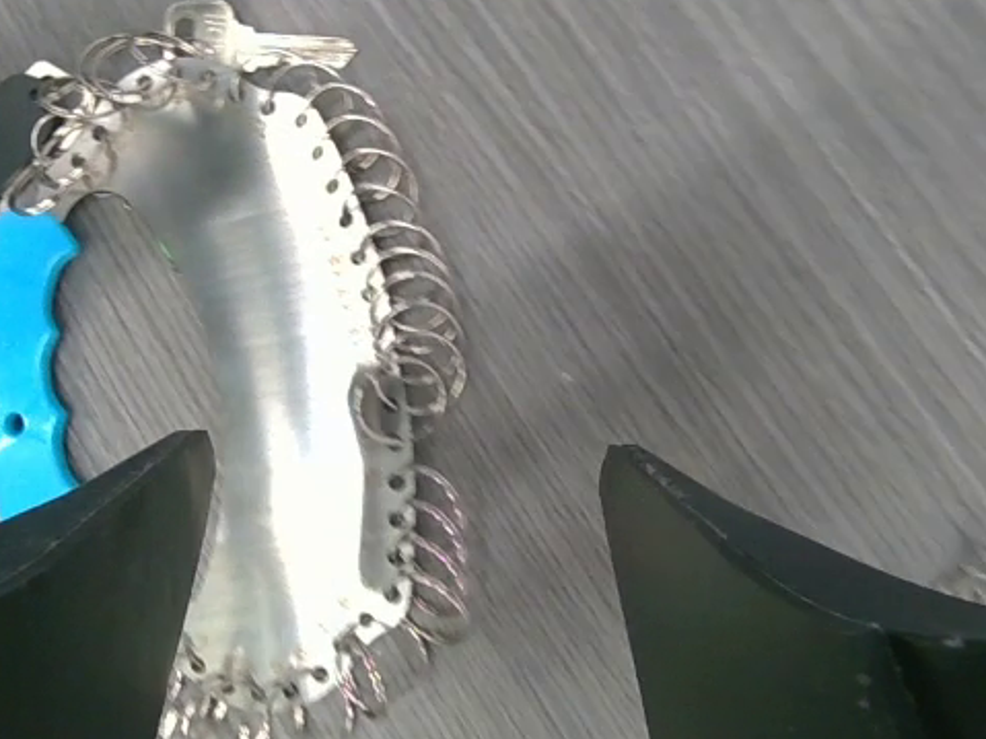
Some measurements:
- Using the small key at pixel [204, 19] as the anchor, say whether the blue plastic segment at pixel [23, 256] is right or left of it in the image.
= left
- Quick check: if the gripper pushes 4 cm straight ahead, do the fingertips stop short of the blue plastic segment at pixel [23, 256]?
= Yes
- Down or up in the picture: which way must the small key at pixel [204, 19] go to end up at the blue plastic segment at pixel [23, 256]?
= down
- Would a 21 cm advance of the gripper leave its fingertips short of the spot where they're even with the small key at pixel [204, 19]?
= No
